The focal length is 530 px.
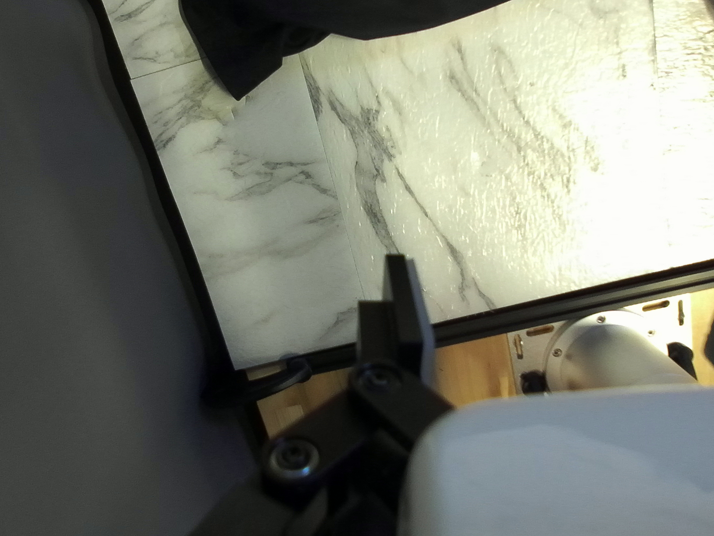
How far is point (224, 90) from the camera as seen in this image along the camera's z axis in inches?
19.66

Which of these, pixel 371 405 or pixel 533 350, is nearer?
pixel 371 405

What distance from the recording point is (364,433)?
0.102m

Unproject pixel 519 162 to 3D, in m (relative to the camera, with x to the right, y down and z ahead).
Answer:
(0.153, -0.100, 0.522)

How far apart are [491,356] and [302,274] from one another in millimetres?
221

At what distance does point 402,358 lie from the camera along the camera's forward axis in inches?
4.46

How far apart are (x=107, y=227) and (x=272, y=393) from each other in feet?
0.766

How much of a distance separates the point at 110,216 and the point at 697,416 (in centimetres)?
45.3

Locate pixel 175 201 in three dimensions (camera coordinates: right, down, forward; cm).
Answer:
(-17.8, -6.5, 53.1)

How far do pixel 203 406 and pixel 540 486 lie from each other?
1.725ft

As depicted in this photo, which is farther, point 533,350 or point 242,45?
point 533,350

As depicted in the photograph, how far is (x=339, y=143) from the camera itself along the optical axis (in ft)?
1.690

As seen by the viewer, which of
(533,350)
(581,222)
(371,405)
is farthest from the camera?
(533,350)

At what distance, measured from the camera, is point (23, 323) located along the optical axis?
1.089 feet

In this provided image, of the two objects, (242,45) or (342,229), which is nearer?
(242,45)

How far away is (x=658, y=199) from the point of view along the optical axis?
53.3 centimetres

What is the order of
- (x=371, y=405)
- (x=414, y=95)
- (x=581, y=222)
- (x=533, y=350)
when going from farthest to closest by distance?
(x=533, y=350)
(x=581, y=222)
(x=414, y=95)
(x=371, y=405)

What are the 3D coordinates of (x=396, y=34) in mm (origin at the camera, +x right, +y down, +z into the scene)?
(33, -199, 472)

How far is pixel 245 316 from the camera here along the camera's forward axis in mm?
568

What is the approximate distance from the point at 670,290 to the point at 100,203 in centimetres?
53.6

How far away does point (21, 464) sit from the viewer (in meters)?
0.307

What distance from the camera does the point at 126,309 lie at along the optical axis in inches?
17.56

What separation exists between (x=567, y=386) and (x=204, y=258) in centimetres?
38.4
